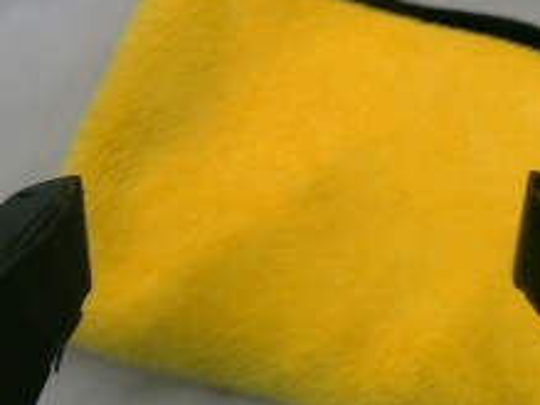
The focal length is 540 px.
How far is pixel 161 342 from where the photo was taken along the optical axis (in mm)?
143

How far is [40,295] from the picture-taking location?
7.8 cm

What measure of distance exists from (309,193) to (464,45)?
9.4 centimetres

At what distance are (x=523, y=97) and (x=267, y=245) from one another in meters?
0.116

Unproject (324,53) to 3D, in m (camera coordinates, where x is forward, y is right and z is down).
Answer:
(0.185, 0.019, -0.052)

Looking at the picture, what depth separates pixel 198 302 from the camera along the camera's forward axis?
0.475 ft

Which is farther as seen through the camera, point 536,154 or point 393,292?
point 536,154

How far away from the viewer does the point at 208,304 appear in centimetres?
14.5

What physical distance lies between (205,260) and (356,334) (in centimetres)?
4.6

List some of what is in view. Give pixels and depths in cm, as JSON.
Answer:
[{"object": "cloth", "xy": [366, 196], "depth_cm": 16.6}]

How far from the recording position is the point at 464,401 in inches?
5.83

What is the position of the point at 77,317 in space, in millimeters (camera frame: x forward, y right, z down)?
(91, -33, 20)

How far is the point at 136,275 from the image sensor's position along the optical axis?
145mm

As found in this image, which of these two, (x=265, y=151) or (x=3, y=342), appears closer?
(x=3, y=342)

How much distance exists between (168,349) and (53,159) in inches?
3.04

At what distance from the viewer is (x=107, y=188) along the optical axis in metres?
0.151

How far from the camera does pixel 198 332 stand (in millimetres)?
144
